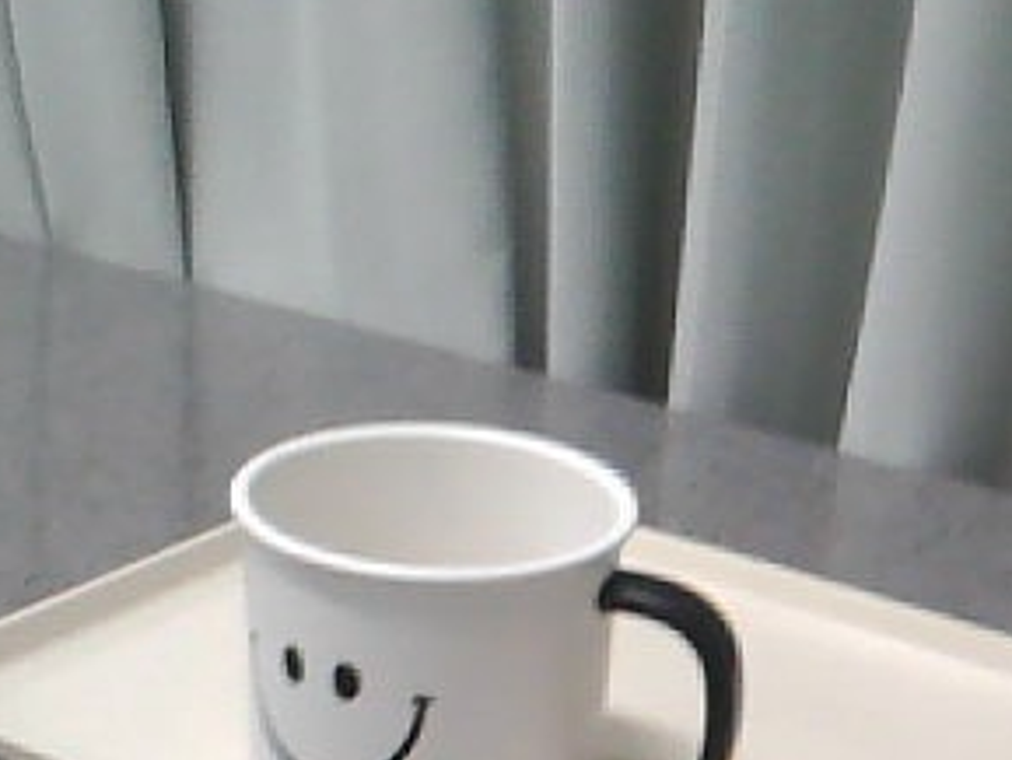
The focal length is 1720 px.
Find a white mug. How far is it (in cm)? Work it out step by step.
Position in the image: (435, 583)
Edge pixels: (249, 670), (730, 632)
Size in pixels = sqrt((730 - 249)^2 + (670 - 632)^2) = 482 px
Actual size ≈ 11.0 cm
Distance from the camera = focal length * actual size / size in pixels = 1720 * 11.0 / 482 = 39.3 cm
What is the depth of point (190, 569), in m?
0.552
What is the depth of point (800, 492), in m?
0.680
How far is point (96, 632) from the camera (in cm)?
51.7
